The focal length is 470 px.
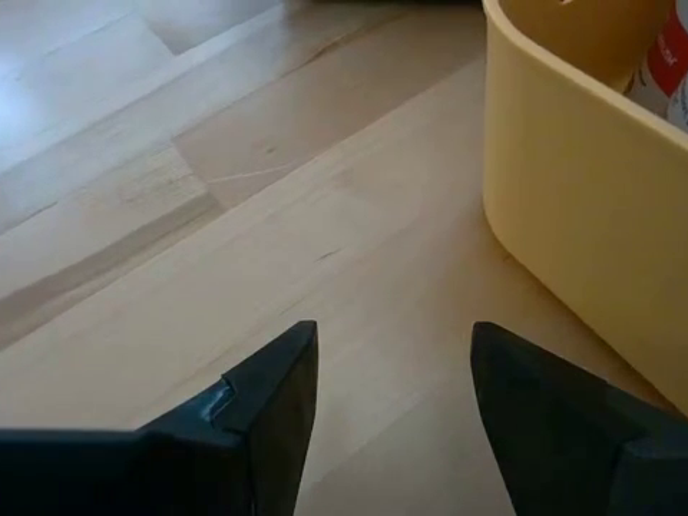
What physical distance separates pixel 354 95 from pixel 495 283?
0.328 ft

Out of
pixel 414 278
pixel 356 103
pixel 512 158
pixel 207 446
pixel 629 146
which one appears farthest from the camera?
pixel 356 103

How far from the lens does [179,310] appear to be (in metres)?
0.155

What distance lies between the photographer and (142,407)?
0.140m

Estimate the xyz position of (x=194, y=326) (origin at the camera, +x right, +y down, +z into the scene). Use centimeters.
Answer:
(-4.9, 2.2, 15.2)

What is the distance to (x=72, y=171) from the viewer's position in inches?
7.40

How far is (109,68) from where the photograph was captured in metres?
0.217

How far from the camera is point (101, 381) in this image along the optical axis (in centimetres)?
14.5

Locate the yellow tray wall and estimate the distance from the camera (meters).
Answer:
(607, 215), 0.099 meters

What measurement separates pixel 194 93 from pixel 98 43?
0.068 m

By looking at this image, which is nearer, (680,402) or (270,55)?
(680,402)

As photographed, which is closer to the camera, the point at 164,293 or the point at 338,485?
the point at 338,485

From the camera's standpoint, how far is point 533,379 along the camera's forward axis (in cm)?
7.5

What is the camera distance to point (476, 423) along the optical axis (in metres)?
0.132

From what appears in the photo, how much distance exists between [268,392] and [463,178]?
0.127 metres

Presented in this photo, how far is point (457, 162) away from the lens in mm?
177

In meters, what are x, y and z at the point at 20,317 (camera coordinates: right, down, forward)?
(-0.112, 0.021, 0.157)

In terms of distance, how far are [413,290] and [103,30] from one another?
0.206m
